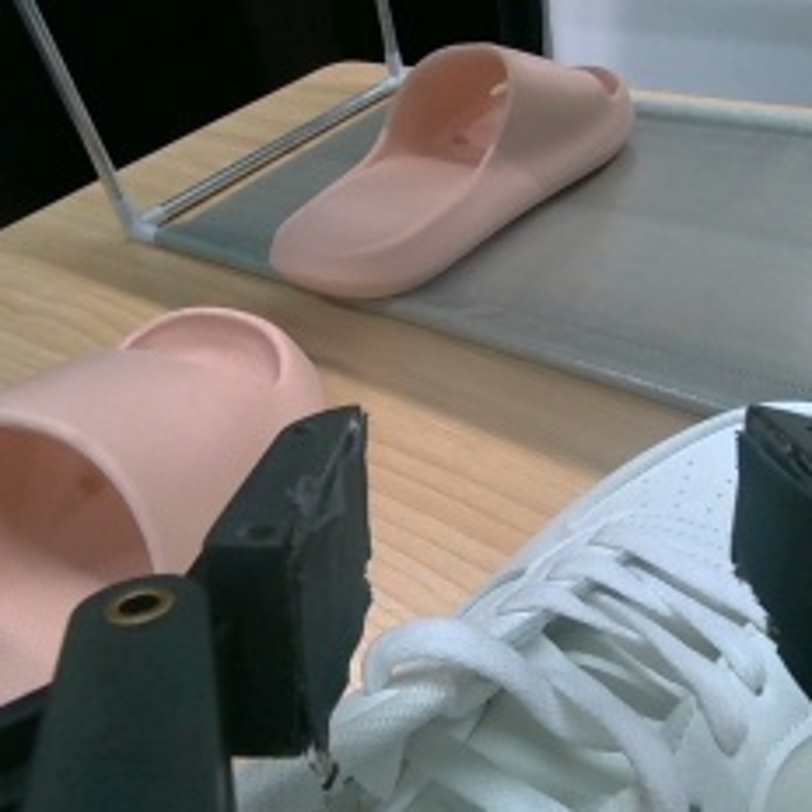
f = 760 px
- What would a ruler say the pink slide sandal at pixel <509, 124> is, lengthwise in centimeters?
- 19.8cm
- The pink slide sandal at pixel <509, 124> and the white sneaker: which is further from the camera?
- The pink slide sandal
